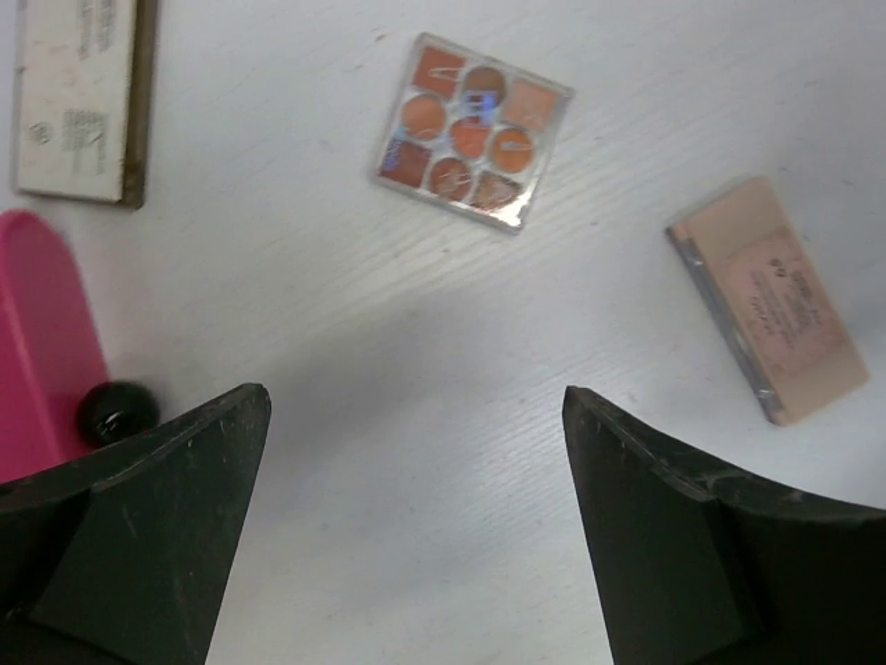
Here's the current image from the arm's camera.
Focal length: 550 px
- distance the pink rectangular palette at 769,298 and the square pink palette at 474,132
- 149 millimeters
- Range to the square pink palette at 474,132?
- 236 millimeters
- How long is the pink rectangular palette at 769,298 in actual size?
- 107 millimeters
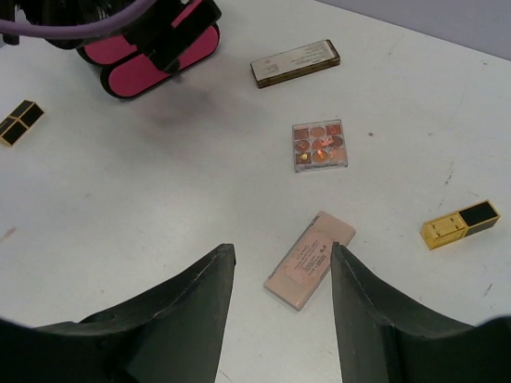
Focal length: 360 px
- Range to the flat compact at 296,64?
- 538 millimeters
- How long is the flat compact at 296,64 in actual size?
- 129 millimeters
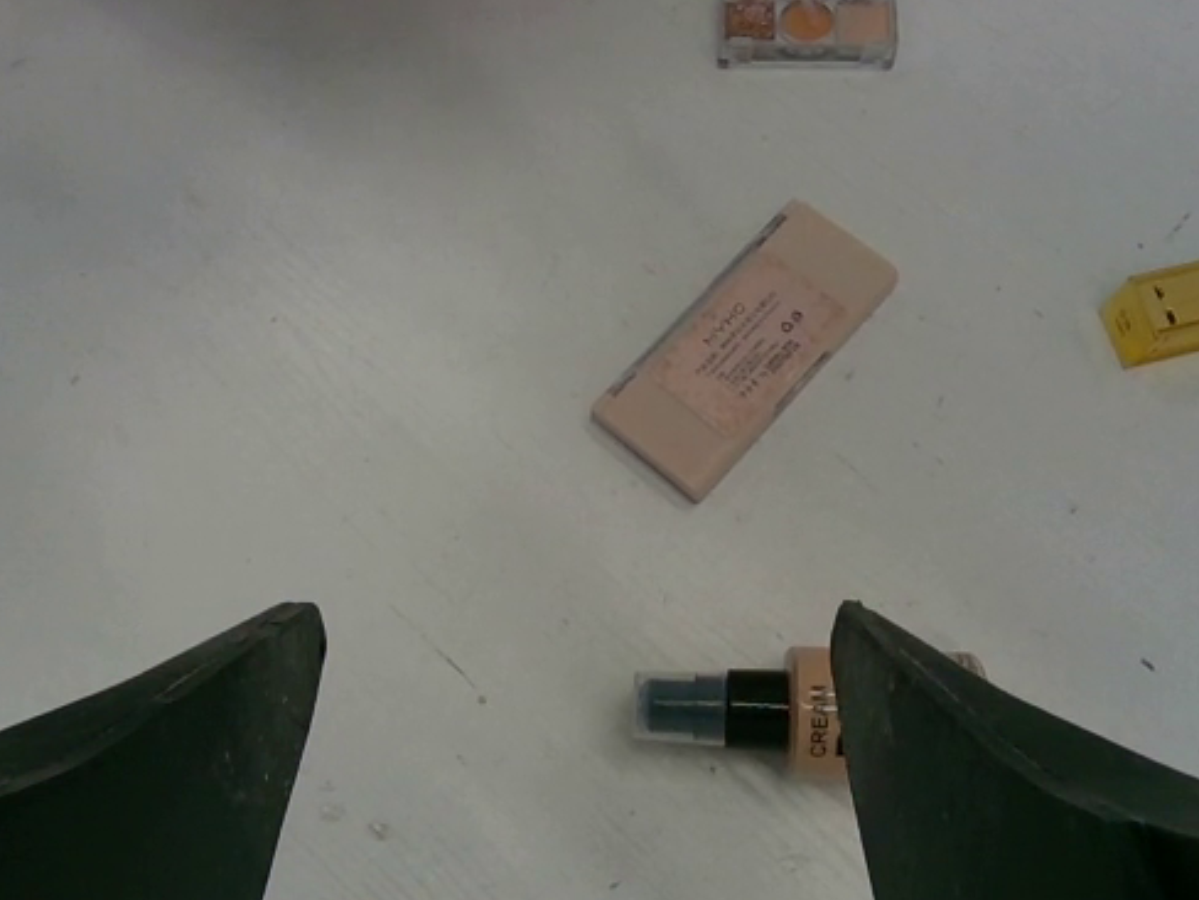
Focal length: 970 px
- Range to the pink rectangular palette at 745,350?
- 313 millimeters
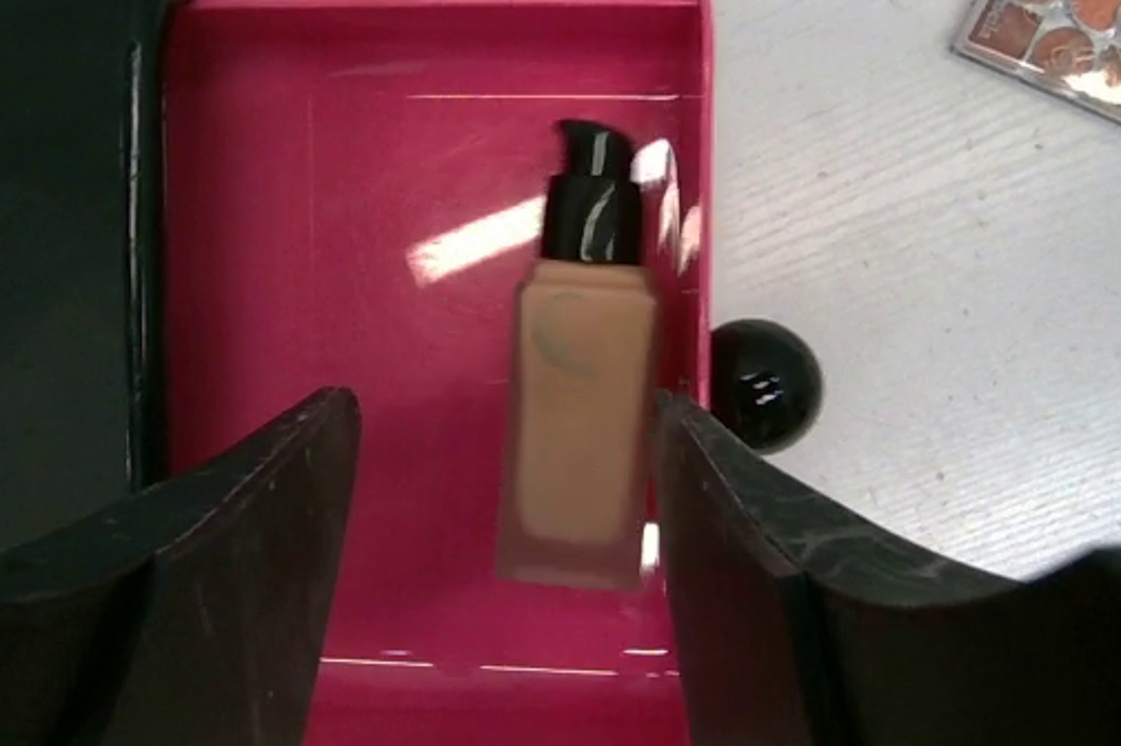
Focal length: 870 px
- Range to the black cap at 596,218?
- 183 millimeters
